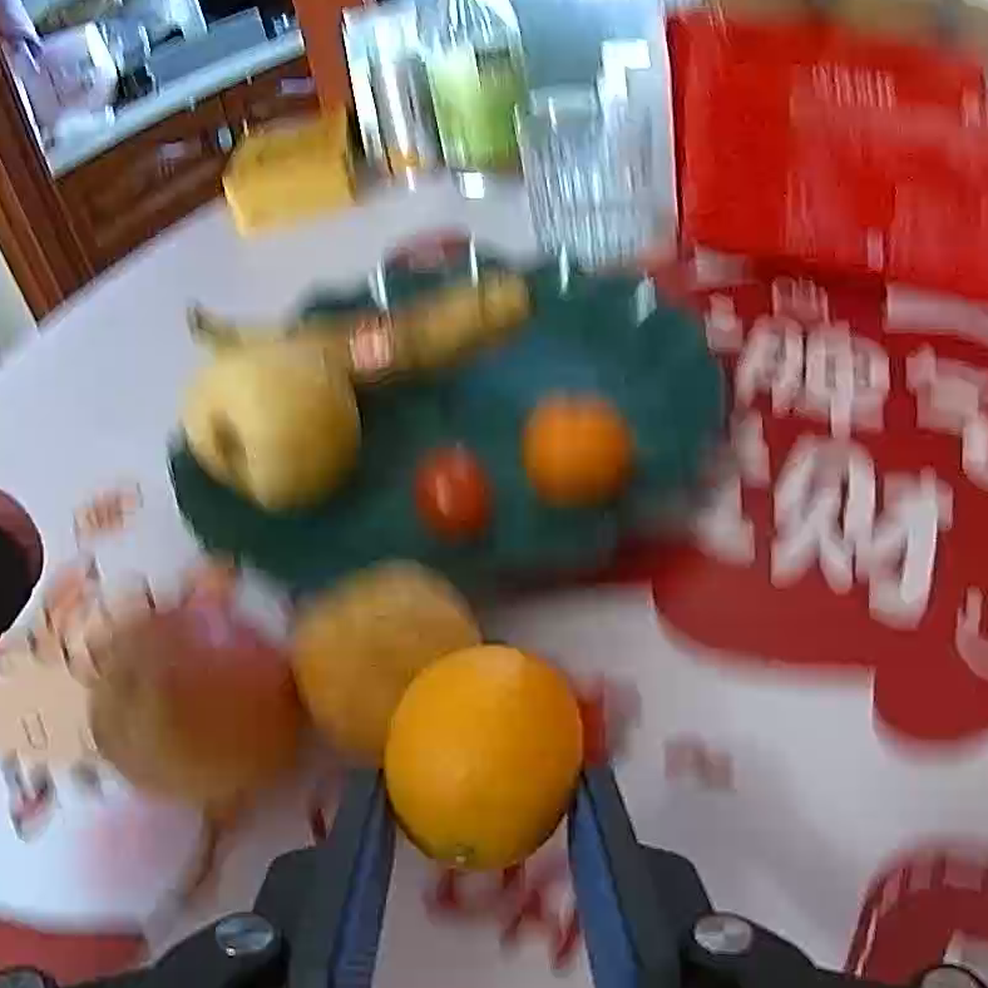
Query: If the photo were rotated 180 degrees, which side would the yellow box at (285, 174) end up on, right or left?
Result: right
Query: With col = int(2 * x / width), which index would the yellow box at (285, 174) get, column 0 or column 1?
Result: column 0
